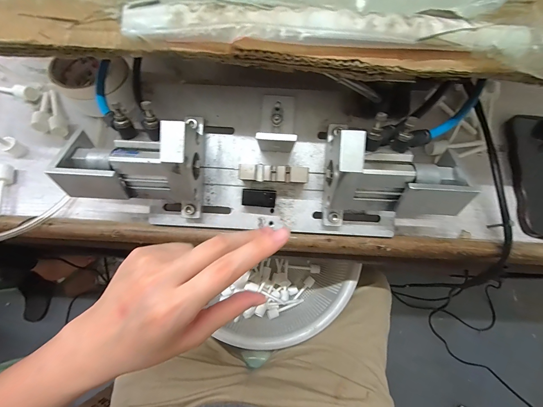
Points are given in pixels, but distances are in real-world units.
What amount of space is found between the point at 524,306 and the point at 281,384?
141.2cm

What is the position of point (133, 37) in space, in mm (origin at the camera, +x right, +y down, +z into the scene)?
(-106, -128, 193)

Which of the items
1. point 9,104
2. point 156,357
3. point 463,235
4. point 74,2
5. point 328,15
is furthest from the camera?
point 9,104

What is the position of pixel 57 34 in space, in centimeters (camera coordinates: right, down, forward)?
(-17.2, -13.6, 20.2)

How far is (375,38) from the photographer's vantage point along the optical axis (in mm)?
183

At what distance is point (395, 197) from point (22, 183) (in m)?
0.446

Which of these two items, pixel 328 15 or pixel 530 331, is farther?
pixel 530 331

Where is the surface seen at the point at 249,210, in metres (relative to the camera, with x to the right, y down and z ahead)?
(-0.024, 0.008, 0.287)

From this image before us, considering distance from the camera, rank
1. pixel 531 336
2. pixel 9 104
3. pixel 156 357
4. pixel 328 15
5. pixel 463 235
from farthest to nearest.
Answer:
pixel 531 336 → pixel 9 104 → pixel 463 235 → pixel 328 15 → pixel 156 357

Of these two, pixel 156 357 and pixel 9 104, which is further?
pixel 9 104

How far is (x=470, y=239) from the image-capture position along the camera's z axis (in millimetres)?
299

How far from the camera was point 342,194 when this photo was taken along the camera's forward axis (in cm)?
23.8

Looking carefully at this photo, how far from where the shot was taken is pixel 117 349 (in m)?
0.155

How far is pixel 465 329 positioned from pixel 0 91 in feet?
4.674

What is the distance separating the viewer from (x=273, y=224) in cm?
28.8

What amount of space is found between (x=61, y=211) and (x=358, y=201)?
1.132 ft

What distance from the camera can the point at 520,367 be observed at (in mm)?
926

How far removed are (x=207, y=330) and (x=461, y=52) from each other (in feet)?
0.906

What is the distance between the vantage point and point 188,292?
0.150 metres

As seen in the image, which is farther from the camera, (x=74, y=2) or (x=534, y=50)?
(x=74, y=2)

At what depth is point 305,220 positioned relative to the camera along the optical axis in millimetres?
287

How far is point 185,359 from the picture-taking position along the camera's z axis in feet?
1.264

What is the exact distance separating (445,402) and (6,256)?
1.505m
